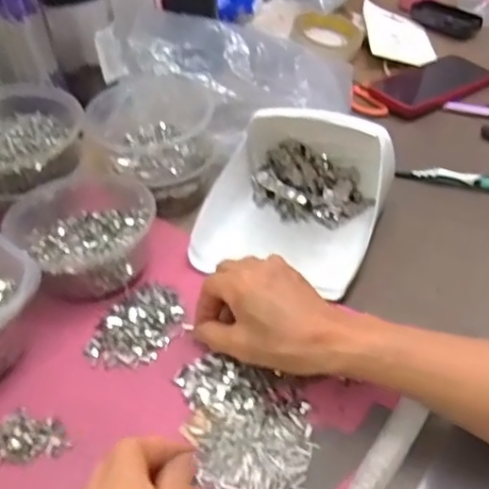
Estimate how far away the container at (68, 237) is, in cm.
52.4
